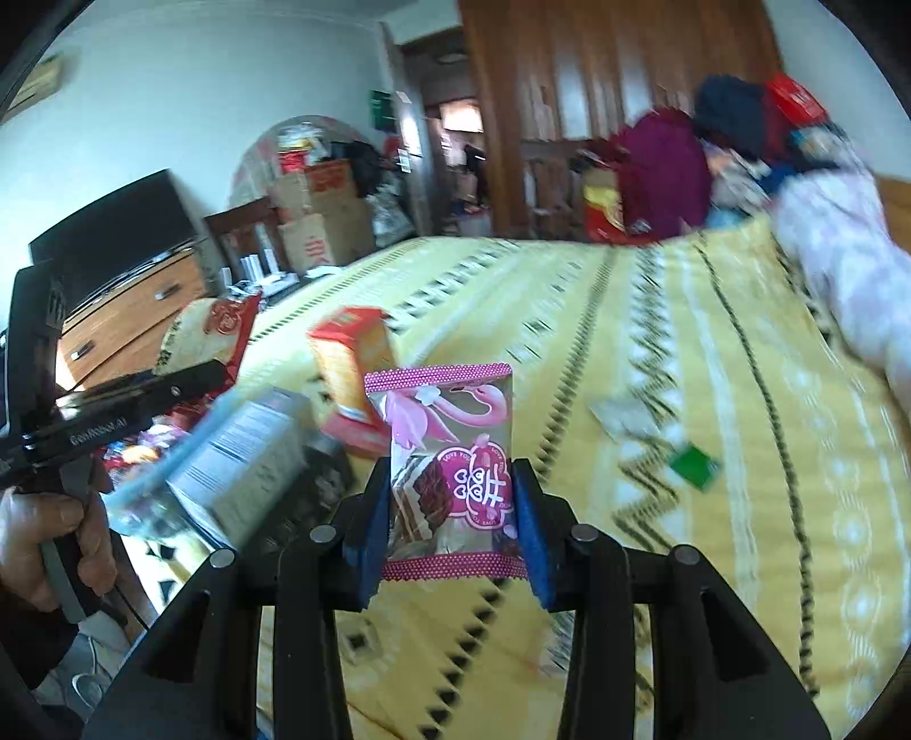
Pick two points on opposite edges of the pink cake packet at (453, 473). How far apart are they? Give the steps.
Real span ≈ 3.9 cm
Endpoints: (391, 478), (509, 469)
Span in the image = √((509 − 391)² + (478 − 469)²) = 118 px
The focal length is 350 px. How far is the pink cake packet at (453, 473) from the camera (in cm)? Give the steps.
Distance = focal length × real span ÷ span in the image = 350 × 3.9 ÷ 118 = 11.6 cm
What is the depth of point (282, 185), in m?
1.519
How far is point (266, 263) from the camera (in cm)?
150.8
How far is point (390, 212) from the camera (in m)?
1.990
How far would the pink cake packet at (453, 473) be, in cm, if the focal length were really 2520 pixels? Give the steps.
Distance = focal length × real span ÷ span in the image = 2520 × 3.9 ÷ 118 = 83.3 cm
